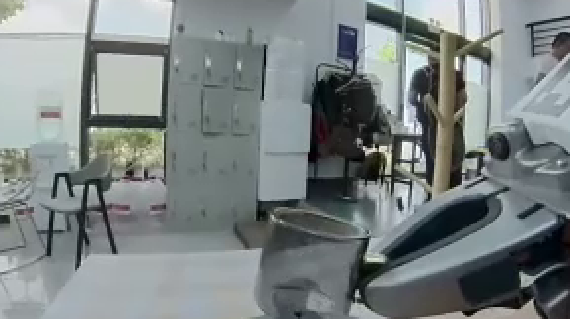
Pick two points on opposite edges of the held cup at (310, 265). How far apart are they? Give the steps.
Actual size ≈ 4.9 cm
Endpoints: (262, 253), (355, 277)
Size in pixels = √((355 - 262)² + (277 - 253)²) = 96 px
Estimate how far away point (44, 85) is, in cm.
270.1
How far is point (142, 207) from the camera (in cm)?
277.4
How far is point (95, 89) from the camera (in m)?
2.96
